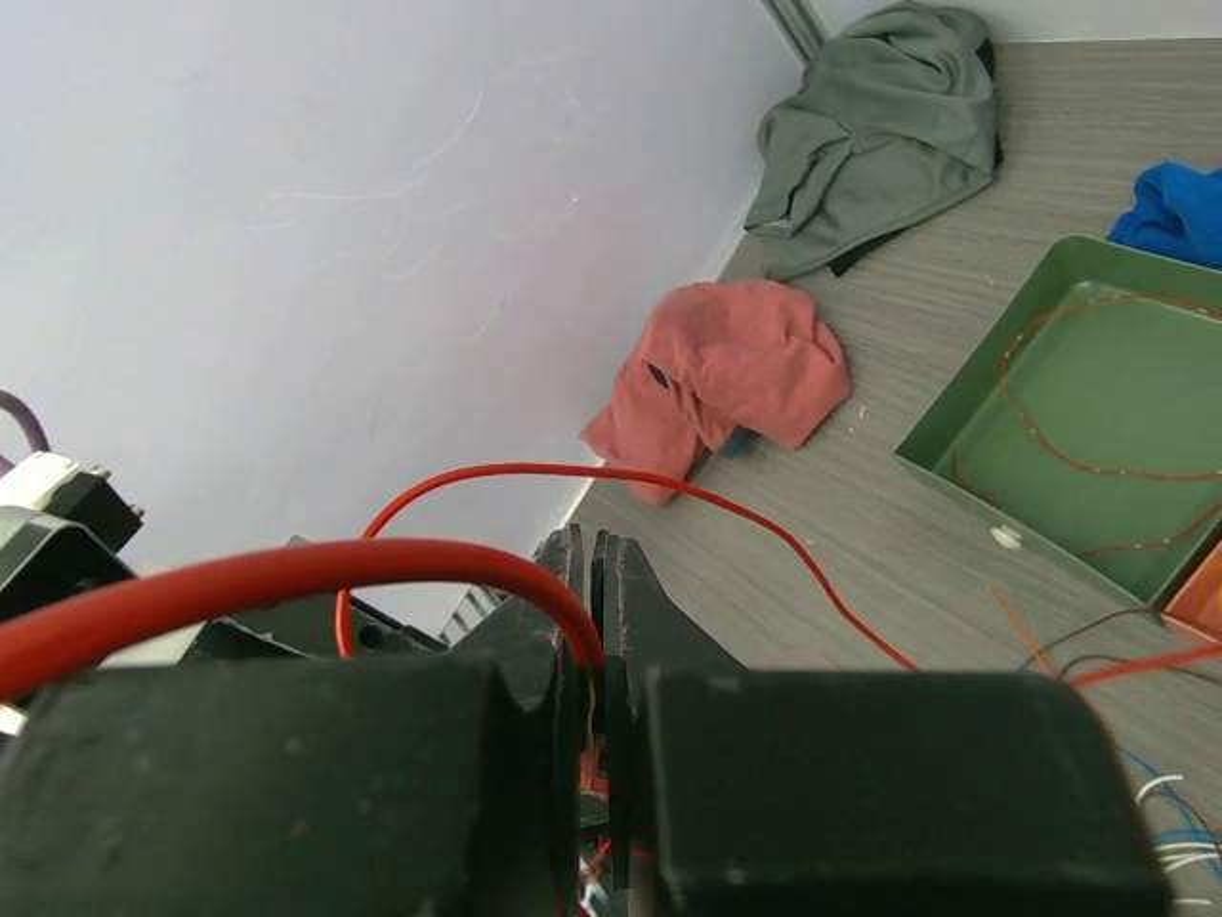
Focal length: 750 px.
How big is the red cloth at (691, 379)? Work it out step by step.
Physical span ≈ 23.6 cm
Opposite edges: (611, 400), (837, 342)
Span in pixels = √((837 − 611)² + (400 − 342)²) = 233 px
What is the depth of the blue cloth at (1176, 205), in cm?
46.5
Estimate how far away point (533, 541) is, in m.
0.90
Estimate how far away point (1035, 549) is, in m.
0.49
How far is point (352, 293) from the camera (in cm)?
67.4
